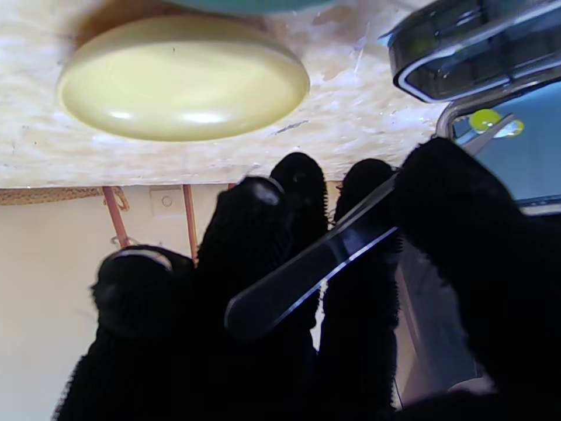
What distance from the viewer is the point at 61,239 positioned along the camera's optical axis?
36.6cm

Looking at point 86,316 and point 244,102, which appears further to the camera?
point 86,316

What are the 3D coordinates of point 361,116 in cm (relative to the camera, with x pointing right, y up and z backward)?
(6.2, 7.3, -24.8)

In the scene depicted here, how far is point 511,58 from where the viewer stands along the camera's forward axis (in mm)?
135

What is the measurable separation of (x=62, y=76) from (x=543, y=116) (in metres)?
0.194

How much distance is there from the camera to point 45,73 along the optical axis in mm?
129

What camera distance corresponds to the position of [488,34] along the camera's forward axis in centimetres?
10.9

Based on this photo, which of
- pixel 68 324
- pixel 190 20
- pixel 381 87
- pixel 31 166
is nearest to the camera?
pixel 190 20

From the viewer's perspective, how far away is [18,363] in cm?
31.5

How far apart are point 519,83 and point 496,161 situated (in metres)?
0.036

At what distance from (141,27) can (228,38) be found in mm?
25

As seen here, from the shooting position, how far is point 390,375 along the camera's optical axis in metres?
0.104

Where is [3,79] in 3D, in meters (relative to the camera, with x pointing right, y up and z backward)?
(-0.117, 0.055, -0.128)

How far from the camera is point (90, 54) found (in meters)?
0.092

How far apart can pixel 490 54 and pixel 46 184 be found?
1.281ft

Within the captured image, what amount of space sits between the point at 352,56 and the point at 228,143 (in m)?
0.137

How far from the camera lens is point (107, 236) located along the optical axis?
39.7cm

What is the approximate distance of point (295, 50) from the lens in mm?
140

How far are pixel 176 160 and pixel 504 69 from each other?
25.5cm

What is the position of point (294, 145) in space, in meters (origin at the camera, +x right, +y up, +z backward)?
(0.013, 0.063, -0.310)

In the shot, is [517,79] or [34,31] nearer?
[34,31]

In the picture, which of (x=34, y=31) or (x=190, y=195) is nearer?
(x=34, y=31)

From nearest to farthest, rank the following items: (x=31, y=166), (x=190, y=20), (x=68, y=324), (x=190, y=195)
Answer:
1. (x=190, y=20)
2. (x=31, y=166)
3. (x=68, y=324)
4. (x=190, y=195)
